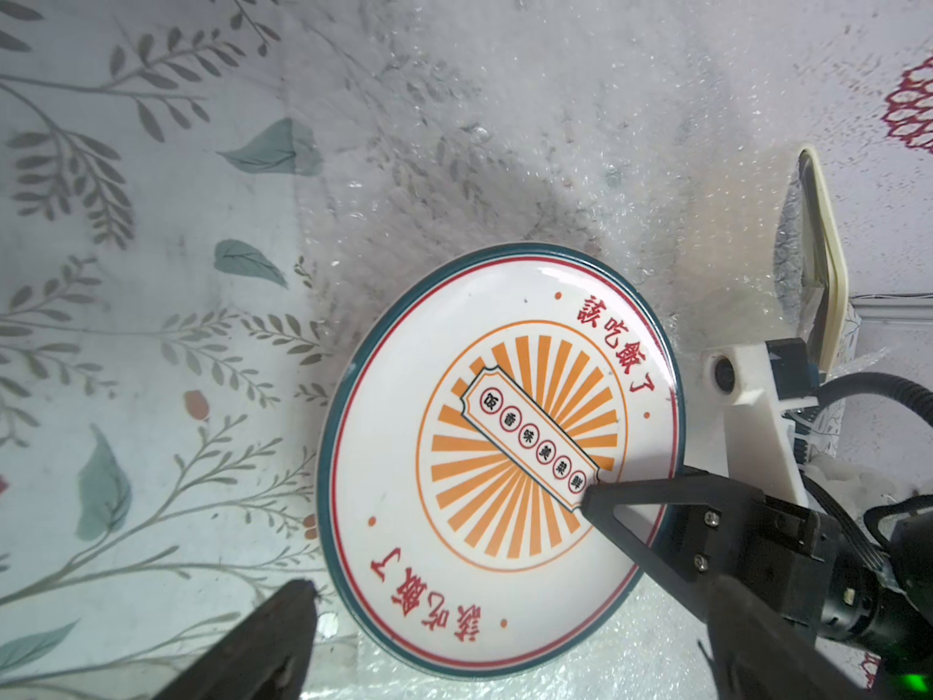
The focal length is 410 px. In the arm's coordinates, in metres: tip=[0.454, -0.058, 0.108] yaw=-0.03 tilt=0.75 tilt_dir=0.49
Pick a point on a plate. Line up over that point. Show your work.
Plate: pixel (507, 396)
Spot straight below the gripper: (385, 484)
Offset right in the picture ≈ 0.058 m
Offset up in the picture ≈ 0.025 m
Picture right, in the arm's axes = (cos(yaw), sin(yaw)) = (cos(-0.03), sin(-0.03)) = (1.000, -0.030)
Picture up, in the arm's axes = (-sin(yaw), cos(yaw)) = (0.030, 1.000)
Move = offset right × picture right + offset up × picture up = 0.058 × (1.000, -0.030) + 0.025 × (0.030, 1.000) = (0.059, 0.023) m
New position = tip + move = (0.454, -0.058) + (0.059, 0.023) = (0.513, -0.035) m
Distance to move = √(0.059² + 0.023²) = 0.063 m
Lined up to begin with (within 0.02 m)? 0.063 ≥ 0.02, so no
